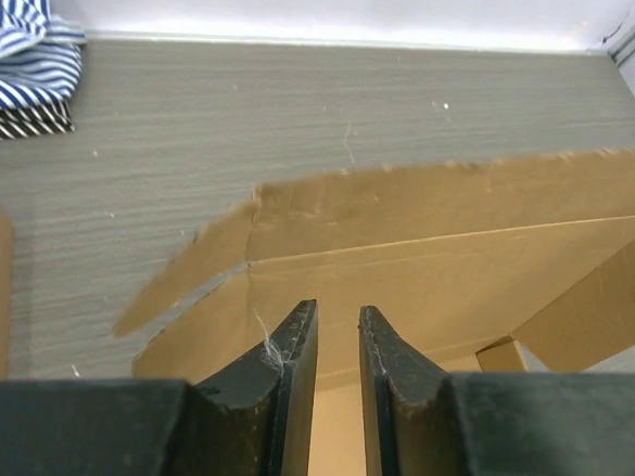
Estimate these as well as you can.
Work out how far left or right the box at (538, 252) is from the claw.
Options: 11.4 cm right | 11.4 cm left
11.4 cm right
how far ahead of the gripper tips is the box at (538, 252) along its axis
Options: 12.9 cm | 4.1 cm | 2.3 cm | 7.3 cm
7.3 cm
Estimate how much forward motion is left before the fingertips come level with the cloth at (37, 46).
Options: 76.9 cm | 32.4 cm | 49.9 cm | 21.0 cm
32.4 cm
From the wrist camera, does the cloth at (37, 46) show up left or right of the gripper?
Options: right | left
left
